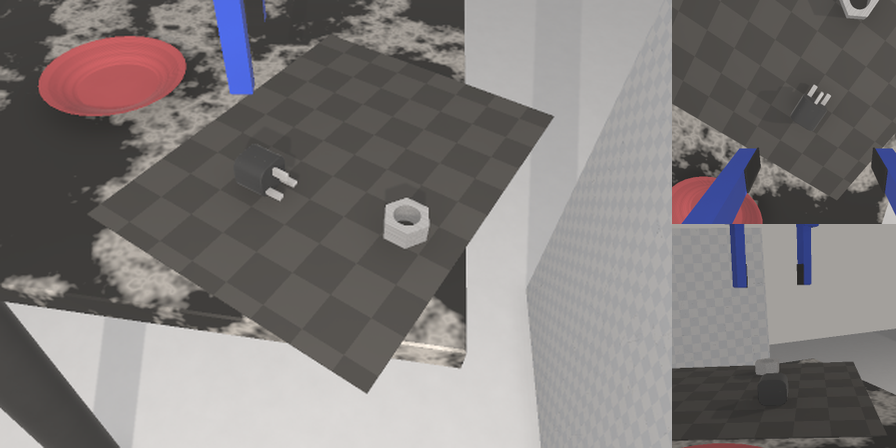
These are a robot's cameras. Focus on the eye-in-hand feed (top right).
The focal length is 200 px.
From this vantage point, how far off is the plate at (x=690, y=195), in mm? approximately 361 millimetres
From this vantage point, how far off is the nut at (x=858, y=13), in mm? approximately 223 millimetres
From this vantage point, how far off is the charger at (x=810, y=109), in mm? approximately 252 millimetres
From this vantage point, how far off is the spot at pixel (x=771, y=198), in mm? approximately 345 millimetres
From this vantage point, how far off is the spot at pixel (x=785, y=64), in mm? approximately 276 millimetres
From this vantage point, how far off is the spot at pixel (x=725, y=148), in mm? approximately 331 millimetres
